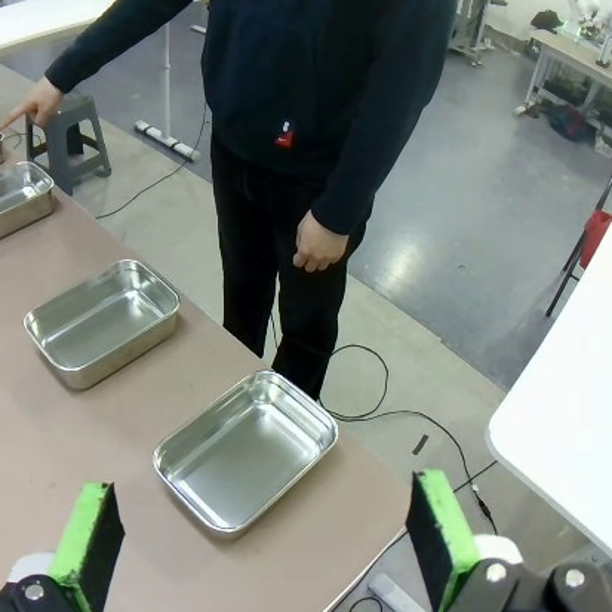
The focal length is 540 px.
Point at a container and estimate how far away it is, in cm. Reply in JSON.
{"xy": [251, 446], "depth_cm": 61.5}
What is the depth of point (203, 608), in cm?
49.1
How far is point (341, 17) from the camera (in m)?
0.645
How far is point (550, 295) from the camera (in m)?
2.098
